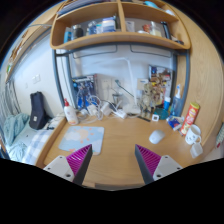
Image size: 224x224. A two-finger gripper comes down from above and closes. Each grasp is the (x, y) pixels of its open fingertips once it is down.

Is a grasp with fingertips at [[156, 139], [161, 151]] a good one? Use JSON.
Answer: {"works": false, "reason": "finger_hits_object"}

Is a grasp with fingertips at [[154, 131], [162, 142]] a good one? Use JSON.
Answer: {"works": true}

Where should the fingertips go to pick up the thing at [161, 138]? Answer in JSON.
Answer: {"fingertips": [[151, 133], [161, 141]]}

